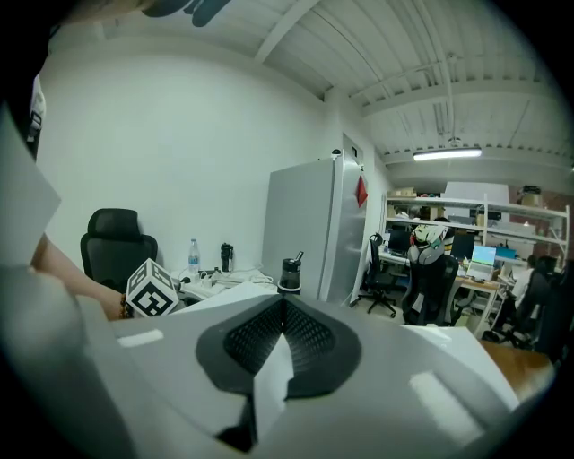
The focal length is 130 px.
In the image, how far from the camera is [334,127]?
3.956ft

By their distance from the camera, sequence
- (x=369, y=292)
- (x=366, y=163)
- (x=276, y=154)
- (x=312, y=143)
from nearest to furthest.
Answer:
(x=276, y=154), (x=312, y=143), (x=366, y=163), (x=369, y=292)

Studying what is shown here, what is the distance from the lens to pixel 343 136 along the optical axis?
3.930 feet

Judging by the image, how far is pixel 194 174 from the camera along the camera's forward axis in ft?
2.42

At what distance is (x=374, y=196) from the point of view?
216.5 cm

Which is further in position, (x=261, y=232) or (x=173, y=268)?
(x=261, y=232)

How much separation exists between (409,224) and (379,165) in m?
1.46

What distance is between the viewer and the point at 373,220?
222.4 cm

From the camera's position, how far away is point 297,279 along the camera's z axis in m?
0.48

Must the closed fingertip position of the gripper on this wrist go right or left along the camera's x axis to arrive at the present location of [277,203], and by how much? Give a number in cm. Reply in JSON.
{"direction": "left", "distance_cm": 4.8}

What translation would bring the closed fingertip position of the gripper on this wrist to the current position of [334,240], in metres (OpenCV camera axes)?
(0.224, 0.005, 0.470)

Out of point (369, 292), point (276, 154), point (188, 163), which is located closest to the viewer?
point (188, 163)

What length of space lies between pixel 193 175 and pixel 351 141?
61.73 inches

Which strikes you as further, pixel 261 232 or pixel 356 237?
pixel 261 232

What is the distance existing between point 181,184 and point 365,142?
208.6 cm

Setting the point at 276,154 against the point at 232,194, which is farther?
the point at 276,154

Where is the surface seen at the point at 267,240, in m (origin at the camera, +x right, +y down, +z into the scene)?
(-0.128, 0.091, 0.936)

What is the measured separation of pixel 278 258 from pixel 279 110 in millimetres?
1269

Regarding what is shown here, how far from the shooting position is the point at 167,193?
0.66 m

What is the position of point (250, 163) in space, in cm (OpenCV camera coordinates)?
(-26.4, -48.1, 94.0)

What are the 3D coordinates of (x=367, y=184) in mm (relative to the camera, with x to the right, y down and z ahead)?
(591, -317, 874)

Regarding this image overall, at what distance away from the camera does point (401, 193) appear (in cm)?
212.1

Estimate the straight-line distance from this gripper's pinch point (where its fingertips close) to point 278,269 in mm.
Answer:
767

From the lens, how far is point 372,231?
226.8 centimetres

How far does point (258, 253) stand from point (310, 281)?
1.743 ft

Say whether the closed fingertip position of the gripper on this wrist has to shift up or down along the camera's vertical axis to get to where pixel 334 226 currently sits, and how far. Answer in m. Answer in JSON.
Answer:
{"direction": "up", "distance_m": 0.059}

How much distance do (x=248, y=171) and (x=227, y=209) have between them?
0.32m
